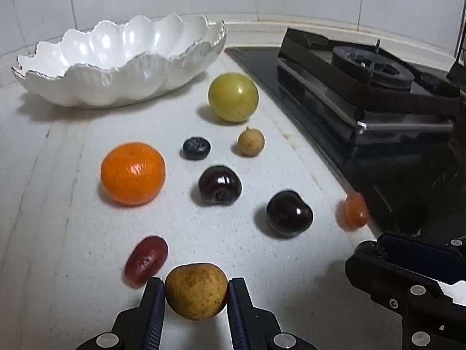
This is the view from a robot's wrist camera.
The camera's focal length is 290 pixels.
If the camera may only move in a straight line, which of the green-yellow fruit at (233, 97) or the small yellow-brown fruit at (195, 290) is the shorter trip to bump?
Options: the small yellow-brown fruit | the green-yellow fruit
the small yellow-brown fruit

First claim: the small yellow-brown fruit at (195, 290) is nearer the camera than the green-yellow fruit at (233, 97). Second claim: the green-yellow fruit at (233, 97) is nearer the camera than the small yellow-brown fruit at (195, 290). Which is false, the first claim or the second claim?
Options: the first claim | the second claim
the second claim

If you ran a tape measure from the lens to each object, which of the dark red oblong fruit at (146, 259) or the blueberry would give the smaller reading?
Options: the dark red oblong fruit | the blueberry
the dark red oblong fruit

